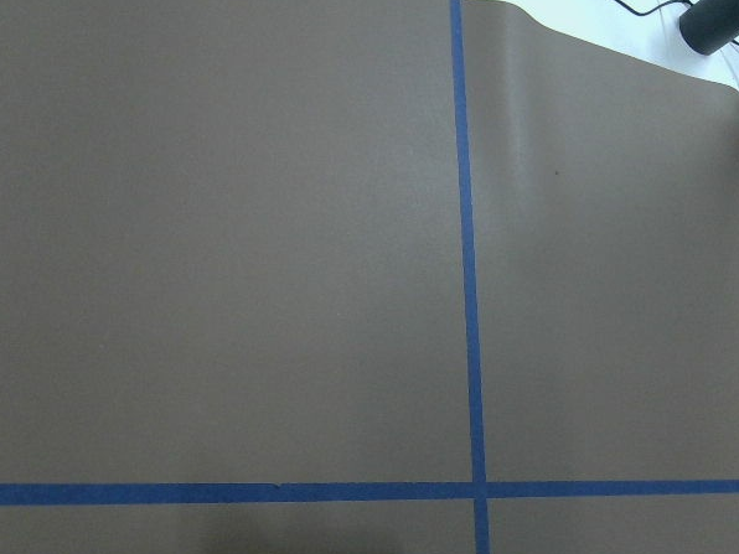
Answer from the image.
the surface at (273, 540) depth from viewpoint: 12.4 inches
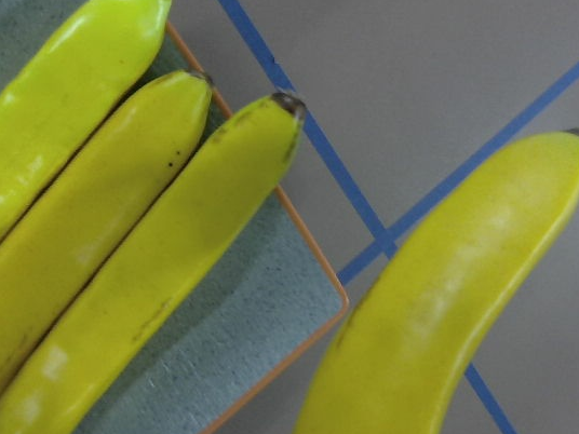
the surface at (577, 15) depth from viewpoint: 15.0 inches
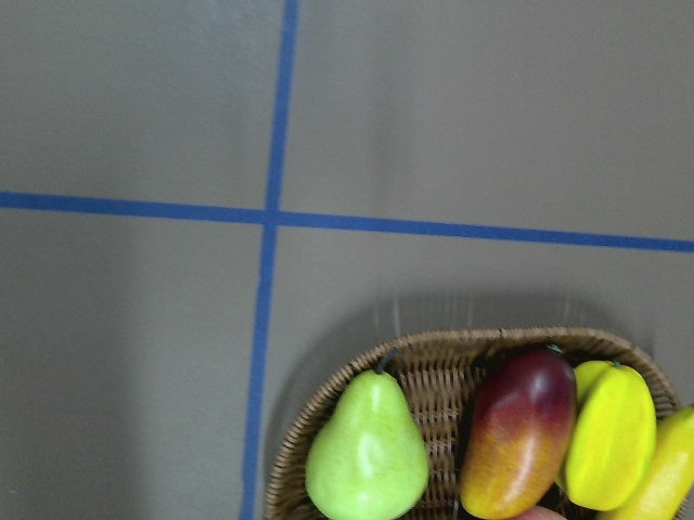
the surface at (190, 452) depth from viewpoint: 13.2 inches
